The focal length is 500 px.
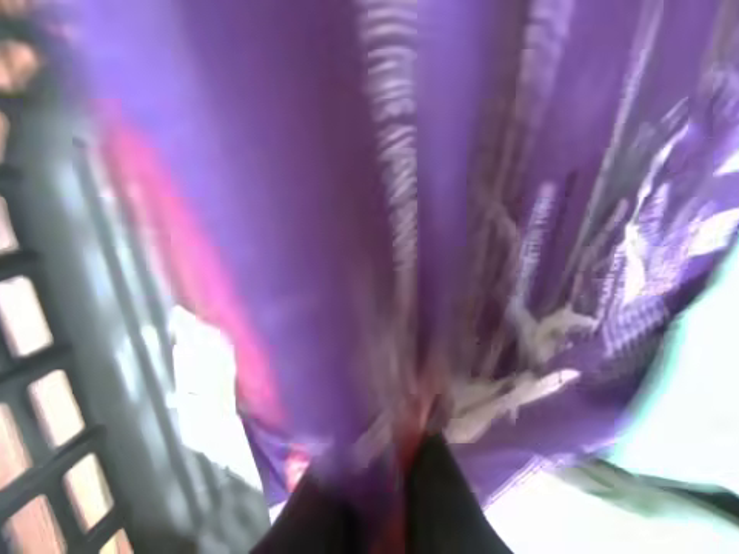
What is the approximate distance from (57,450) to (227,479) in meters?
0.066

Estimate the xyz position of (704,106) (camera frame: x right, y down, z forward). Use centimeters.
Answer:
(9.1, -4.6, 13.5)

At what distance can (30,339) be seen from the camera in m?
0.172

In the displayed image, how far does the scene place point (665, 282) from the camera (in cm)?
14.2

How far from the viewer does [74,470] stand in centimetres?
18.2

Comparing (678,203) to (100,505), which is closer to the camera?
(678,203)

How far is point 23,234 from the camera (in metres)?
0.173

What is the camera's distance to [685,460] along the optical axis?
138 mm

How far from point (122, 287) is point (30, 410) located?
0.167 ft

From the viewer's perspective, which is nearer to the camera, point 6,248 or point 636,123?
point 636,123

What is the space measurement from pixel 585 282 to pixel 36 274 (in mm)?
183

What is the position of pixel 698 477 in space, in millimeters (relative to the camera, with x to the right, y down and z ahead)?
(91, 56, 137)

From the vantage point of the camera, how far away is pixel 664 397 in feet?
0.466

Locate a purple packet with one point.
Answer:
(461, 200)

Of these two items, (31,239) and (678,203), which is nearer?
(678,203)

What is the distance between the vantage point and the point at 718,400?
0.138 meters

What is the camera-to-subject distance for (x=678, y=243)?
0.141 meters
